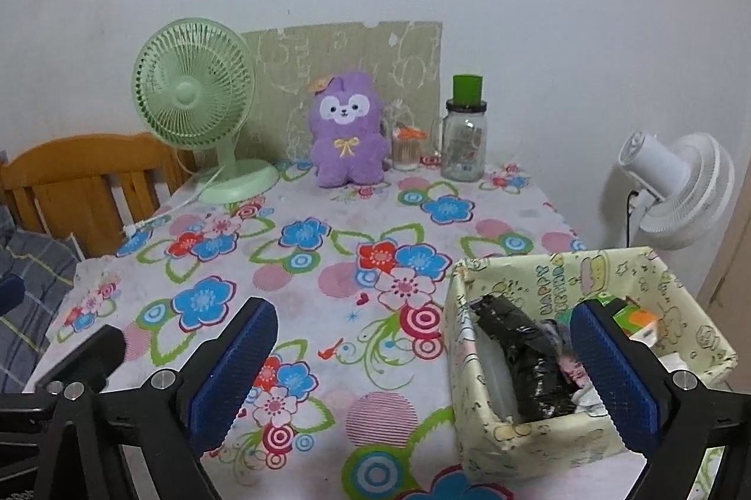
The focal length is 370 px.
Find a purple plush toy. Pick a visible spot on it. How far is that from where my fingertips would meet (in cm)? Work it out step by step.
Where the fingertips would meet: pixel (425, 299), depth ≈ 12.9 cm
Purple plush toy: pixel (348, 150), depth ≈ 61.2 cm
Forward = object depth - fingertip depth = 61.2 - 12.9 = 48.3 cm
Right of the fingertips ≈ -12.8 cm
Down from the fingertips ≈ -12.0 cm
Straight-line distance = √(forward² + right² + down²) = √(48.3² + (-12.8)² + (-12.0)²) = 51.4 cm
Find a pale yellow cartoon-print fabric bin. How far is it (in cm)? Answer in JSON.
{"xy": [545, 286], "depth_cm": 29.5}
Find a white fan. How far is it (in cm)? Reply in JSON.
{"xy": [686, 179], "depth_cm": 63.7}
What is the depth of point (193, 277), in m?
0.396
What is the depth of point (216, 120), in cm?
48.8
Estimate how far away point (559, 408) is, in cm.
19.1
